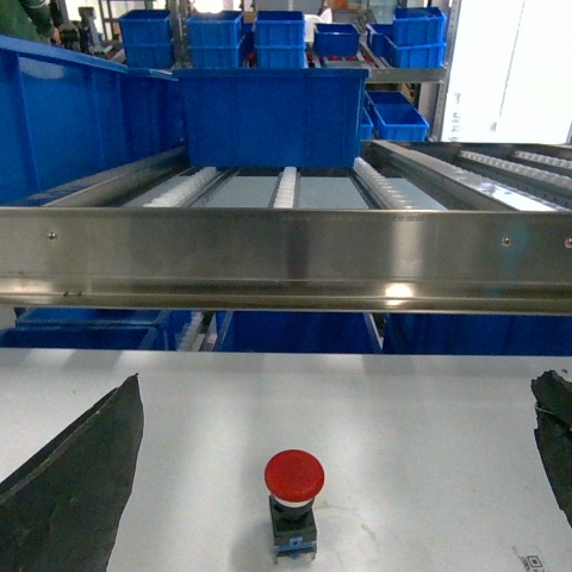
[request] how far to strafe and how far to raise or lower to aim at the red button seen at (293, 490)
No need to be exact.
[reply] 1 centimetre to the left / 18 centimetres down
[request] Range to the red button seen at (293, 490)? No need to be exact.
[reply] 29 centimetres
